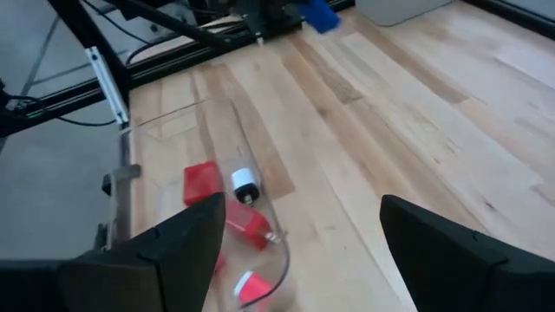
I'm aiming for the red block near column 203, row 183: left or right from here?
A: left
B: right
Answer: A
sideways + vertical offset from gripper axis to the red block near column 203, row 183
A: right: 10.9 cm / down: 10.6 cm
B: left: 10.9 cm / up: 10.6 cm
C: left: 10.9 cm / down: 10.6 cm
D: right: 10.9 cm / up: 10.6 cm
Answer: C
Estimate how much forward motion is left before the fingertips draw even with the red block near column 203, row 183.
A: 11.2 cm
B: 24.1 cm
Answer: B
